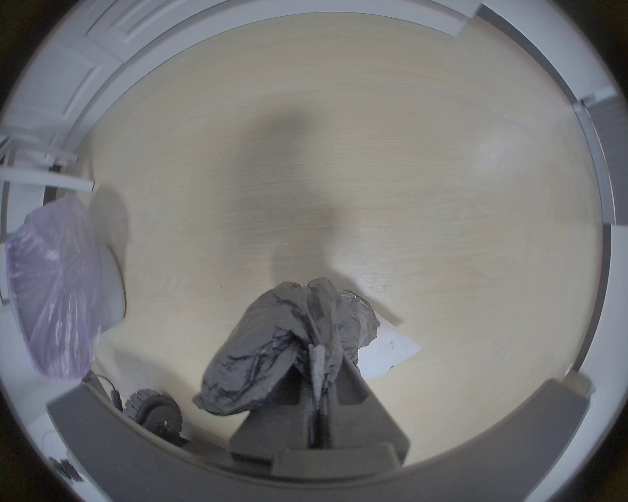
Prompt: Find the distance between the surface at (280,231) and the camera. Measure in centimeters. Reply in plain English.
Response: Somewhere near 19 cm.

Prompt: Let me check the distance from the surface at (366,155) to the surface at (391,146). Measure in centimeters. Reply in plain English.
Response: Straight line: 4 cm.

Prompt: How far does the camera sit from the surface at (366,155)? Measure in centimeters. Reply in plain English.
Response: I'd estimate 18 cm.

Prompt: Camera-to-surface at (407,373) range? Measure in centimeters. Reply in plain English.
Response: 20 cm or so.

Prompt: What's the depth to the surface at (201,134)? Measure in centimeters. Reply in plain English.
Response: Around 19 cm.

Prompt: Is it more than 40 cm from the camera to the surface at (443,180)?
Response: Nope.

Prompt: Range to the surface at (370,288)? Measure in centimeters. Reply in plain English.
Response: The surface at (370,288) sits about 19 cm away.

